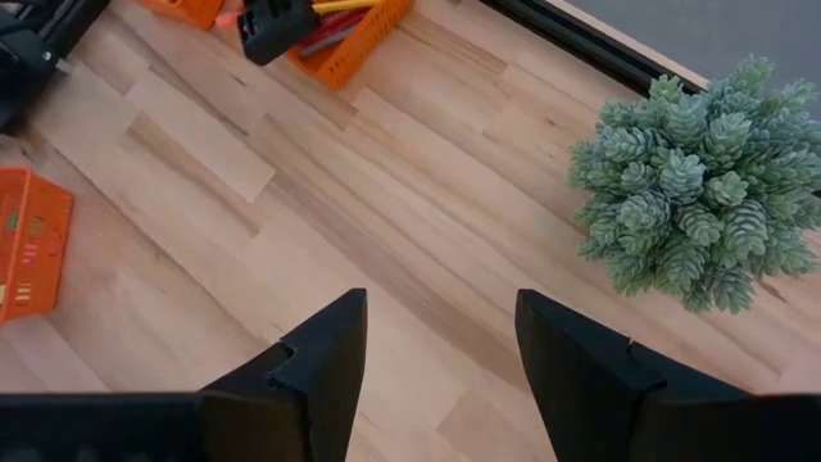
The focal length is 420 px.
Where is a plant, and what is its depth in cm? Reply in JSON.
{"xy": [697, 167], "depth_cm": 21.2}
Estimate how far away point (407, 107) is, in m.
0.400
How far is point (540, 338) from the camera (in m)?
0.091
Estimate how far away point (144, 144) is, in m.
0.444
